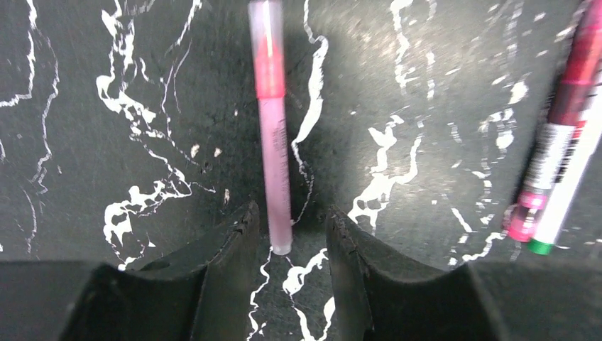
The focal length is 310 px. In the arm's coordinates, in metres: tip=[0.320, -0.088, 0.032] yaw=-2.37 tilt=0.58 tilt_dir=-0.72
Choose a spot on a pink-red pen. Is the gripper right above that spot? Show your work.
Pink-red pen: pixel (554, 136)
Spot straight below the gripper: (290, 208)
Error right in the picture ≈ 0.118 m
Error up in the picture ≈ 0.038 m
Picture right, in the arm's axes = (cos(yaw), sin(yaw)) = (cos(-2.37), sin(-2.37)) = (-0.717, -0.697)
Picture up, in the arm's axes = (-sin(yaw), cos(yaw)) = (0.697, -0.717)
Move = error right · picture right + error up · picture up = 0.118 · (-0.717, -0.697) + 0.038 · (0.697, -0.717) = (-0.058, -0.109) m
Target = tip + move = (0.320, -0.088) + (-0.058, -0.109) = (0.262, -0.197) m
Distance to move = √((-0.058)² + (-0.109)²) = 0.123 m
Lined up (within 0.02 m)? 0.123 ≥ 0.02, so no
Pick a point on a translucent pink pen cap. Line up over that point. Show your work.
Translucent pink pen cap: pixel (270, 60)
Spot straight below the gripper: (290, 208)
Error right in the picture ≈ -0.007 m
Error up in the picture ≈ 0.068 m
Picture right, in the arm's axes = (cos(yaw), sin(yaw)) = (cos(-2.37), sin(-2.37)) = (-0.717, -0.697)
Picture up, in the arm's axes = (-sin(yaw), cos(yaw)) = (0.697, -0.717)
Move = error right · picture right + error up · picture up = -0.007 · (-0.717, -0.697) + 0.068 · (0.697, -0.717) = (0.052, -0.044) m
Target = tip + move = (0.320, -0.088) + (0.052, -0.044) = (0.372, -0.132) m
Distance to move = √(0.052² + (-0.044)²) = 0.068 m
Lined up before the move (within 0.02 m)? 0.068 ≥ 0.02, so no
